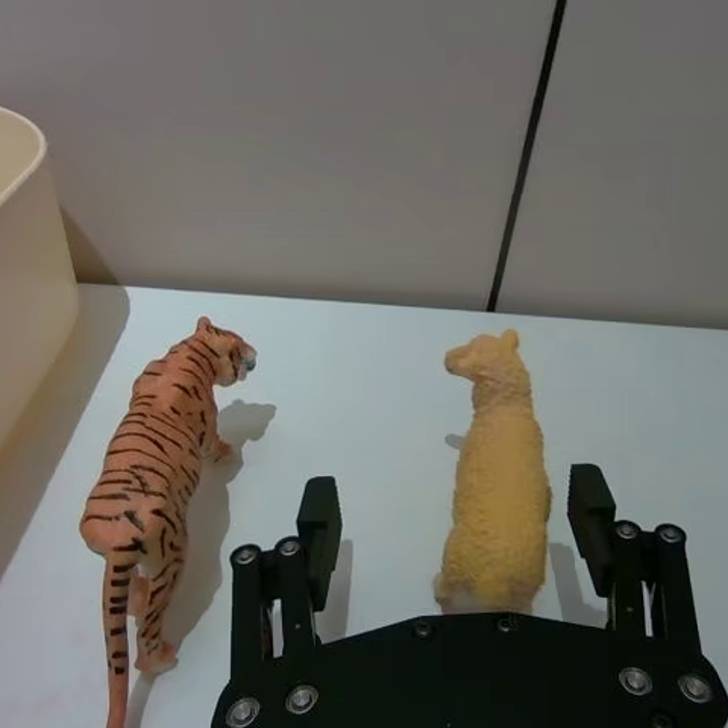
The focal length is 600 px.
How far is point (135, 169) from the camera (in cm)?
24.5
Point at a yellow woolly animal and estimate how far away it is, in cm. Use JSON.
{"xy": [493, 564], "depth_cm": 14.9}
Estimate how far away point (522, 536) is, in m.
0.152
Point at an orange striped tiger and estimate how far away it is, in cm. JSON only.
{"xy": [135, 508], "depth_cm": 14.4}
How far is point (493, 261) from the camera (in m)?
0.282
